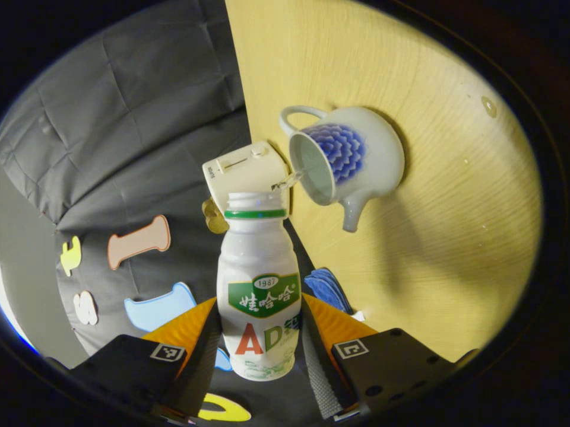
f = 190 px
Input: camera to the surface at (406, 264) longer than camera to the surface at (246, 222)? True or false?
Output: true
Input: Does the surface at (279, 355) or the surface at (174, 251) sit farther from the camera?
Output: the surface at (174, 251)
Input: Find the depth of the surface at (216, 152). I need it in cm. No need to be exact. Don't use digits.
Output: fifty-five centimetres
Input: What is the direct line distance between the surface at (215, 98) and the surface at (216, 152), in cm? No need to be exact. Don't use digits.
Output: twenty-two centimetres
Input: What's the depth of the surface at (160, 138) in this frame, in cm? No need to be exact. Don't use digits.
Output: forty-seven centimetres
Input: Please determine how far apart the surface at (246, 222) and the surface at (279, 355) are. I need it in cm. No need to be exact. Don't use digits.
Output: eleven centimetres
Input: Less than 40 centimetres between the lens and the surface at (215, 98)? True or false?
Output: false
